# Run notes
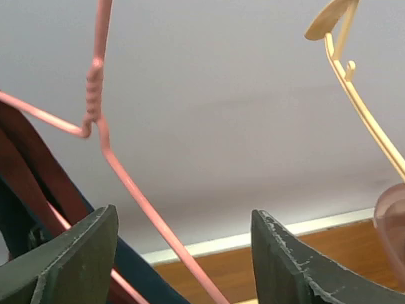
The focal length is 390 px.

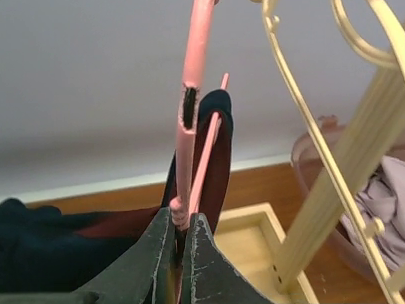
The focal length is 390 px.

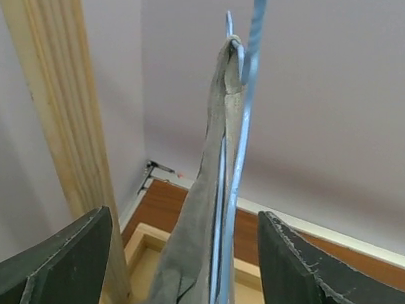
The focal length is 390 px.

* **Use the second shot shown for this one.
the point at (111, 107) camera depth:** 63 cm
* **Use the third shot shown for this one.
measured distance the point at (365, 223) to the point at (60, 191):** 51 cm
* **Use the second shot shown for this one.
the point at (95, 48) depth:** 54 cm
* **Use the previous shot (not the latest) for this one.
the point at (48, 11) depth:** 49 cm
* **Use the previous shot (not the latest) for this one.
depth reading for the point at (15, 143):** 62 cm
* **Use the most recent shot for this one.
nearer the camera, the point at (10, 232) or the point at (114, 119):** the point at (10, 232)
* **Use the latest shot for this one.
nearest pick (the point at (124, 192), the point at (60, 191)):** the point at (60, 191)
